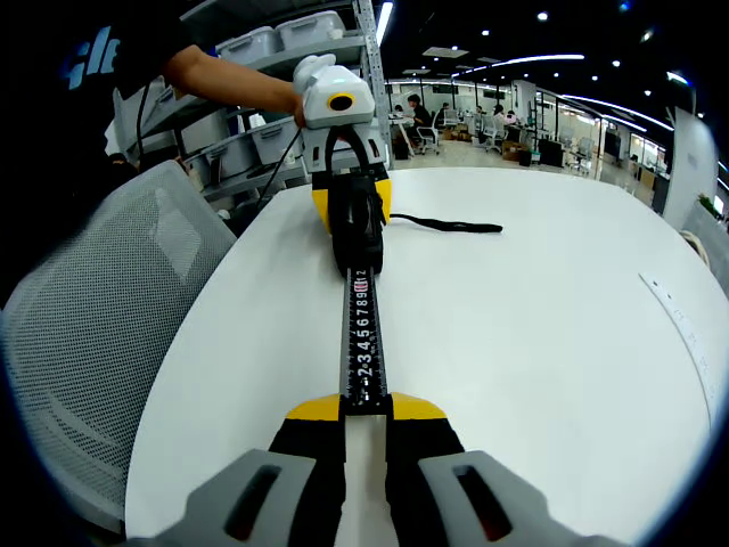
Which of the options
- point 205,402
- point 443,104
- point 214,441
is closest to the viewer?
point 214,441

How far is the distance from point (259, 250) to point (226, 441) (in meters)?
0.250

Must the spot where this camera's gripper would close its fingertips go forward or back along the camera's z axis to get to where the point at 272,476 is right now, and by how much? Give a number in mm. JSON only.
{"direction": "back", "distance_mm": 79}

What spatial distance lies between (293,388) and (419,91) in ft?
22.251

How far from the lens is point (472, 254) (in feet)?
0.760

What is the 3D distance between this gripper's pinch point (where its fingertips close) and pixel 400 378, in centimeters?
2.3

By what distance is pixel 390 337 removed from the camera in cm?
16.9

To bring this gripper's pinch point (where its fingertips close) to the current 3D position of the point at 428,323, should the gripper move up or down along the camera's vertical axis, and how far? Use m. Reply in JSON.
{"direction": "up", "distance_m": 0.031}

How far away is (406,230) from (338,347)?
0.173 meters

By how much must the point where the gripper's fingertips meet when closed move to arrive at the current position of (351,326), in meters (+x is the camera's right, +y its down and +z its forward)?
(-0.016, -0.032, 0.034)

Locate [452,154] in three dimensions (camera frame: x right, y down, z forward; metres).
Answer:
(1.559, -2.355, 3.831)

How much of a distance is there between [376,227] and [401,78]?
22.130 feet

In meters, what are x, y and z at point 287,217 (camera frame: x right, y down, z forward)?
(-0.138, -0.109, 0.383)

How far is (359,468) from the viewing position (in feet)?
0.330

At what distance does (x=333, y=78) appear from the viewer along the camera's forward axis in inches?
7.28

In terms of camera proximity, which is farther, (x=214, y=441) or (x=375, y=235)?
(x=375, y=235)

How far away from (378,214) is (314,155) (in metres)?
0.102

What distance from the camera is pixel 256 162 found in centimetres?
120.8

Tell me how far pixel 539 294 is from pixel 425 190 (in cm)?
27.5

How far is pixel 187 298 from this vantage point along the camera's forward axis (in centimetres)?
25.7

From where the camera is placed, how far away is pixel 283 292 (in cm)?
22.5

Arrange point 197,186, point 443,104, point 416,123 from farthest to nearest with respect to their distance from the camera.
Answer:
point 443,104 → point 416,123 → point 197,186

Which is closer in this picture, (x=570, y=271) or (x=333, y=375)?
(x=333, y=375)

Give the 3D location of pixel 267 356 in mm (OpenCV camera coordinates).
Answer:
(-78, 57, 168)

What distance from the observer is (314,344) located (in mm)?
172

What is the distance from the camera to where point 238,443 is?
11.2 cm

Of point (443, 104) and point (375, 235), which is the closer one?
point (375, 235)
